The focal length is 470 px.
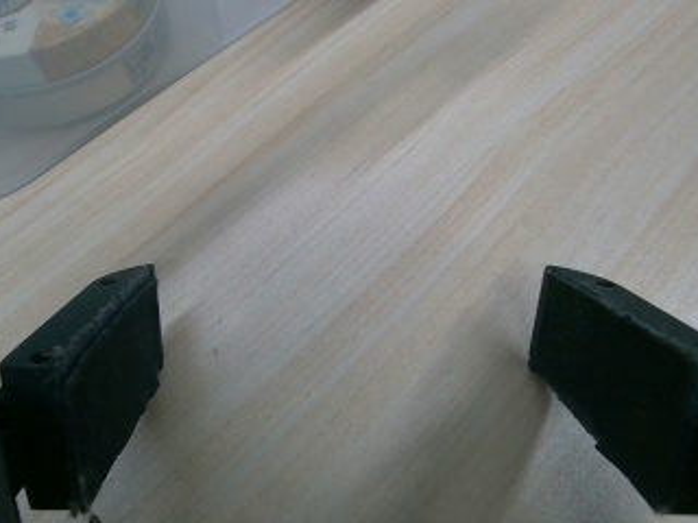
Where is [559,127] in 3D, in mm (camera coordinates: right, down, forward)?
(58, -37, 137)

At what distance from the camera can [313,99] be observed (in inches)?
5.28

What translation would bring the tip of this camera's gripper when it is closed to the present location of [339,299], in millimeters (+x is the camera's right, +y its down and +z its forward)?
(-2, 2, -4)

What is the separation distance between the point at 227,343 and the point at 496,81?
0.107 metres

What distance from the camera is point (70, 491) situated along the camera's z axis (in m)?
0.058

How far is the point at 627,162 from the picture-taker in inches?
5.25

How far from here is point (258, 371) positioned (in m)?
0.101

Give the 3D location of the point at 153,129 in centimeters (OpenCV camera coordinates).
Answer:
(-5.4, -3.6, 12.5)

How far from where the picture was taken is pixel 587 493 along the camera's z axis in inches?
3.82

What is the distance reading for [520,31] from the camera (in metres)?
0.152

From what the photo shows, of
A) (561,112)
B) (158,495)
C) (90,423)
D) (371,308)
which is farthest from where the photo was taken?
(561,112)

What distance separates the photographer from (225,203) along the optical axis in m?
0.117

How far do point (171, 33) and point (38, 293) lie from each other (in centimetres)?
8.9

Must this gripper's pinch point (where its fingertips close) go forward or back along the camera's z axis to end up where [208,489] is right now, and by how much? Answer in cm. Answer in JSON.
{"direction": "back", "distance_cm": 2.3}

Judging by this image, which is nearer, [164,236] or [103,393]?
[103,393]

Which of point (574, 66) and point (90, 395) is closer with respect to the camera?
point (90, 395)

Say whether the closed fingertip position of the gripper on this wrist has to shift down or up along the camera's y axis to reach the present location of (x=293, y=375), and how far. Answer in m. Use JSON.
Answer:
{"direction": "down", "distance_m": 0.018}

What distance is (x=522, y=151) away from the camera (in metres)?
0.132

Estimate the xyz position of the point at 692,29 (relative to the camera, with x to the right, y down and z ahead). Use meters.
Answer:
(0.107, -0.073, 0.158)

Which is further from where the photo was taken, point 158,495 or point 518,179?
point 518,179

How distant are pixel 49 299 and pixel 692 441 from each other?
0.395 feet

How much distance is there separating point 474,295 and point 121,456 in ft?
0.276

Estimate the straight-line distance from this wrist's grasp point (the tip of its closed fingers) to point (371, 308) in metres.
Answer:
0.008

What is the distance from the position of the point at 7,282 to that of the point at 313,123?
0.087 m

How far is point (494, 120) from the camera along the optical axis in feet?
0.446

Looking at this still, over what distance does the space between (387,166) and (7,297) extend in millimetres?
98

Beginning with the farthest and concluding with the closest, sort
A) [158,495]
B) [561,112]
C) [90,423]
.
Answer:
[561,112], [158,495], [90,423]
